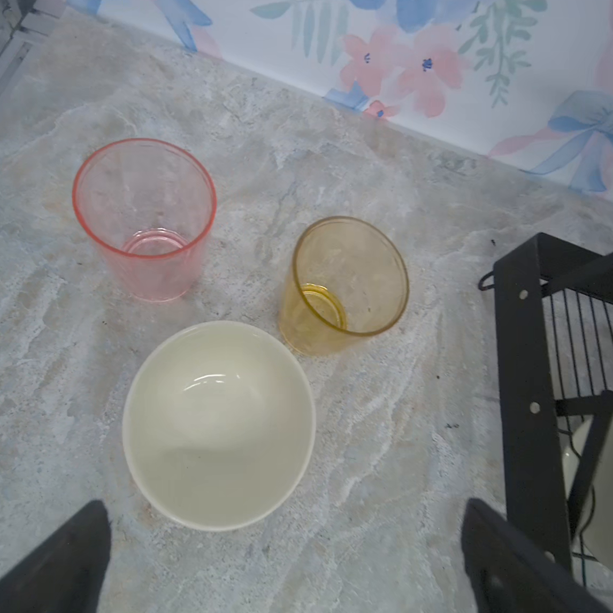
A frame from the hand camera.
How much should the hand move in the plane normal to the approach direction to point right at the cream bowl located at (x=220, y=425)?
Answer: 4.8 centimetres left, 10.7 centimetres down
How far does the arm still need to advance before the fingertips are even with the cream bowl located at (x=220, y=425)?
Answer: Roughly 14.8 centimetres
